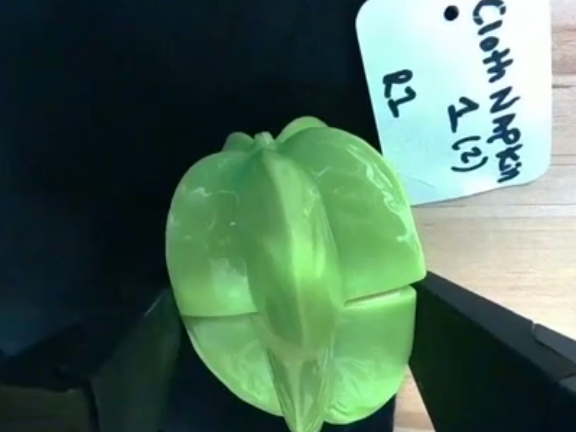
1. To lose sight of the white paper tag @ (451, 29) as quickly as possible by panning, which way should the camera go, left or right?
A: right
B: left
B
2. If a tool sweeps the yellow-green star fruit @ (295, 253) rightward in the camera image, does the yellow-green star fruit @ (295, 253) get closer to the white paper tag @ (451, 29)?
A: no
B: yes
B
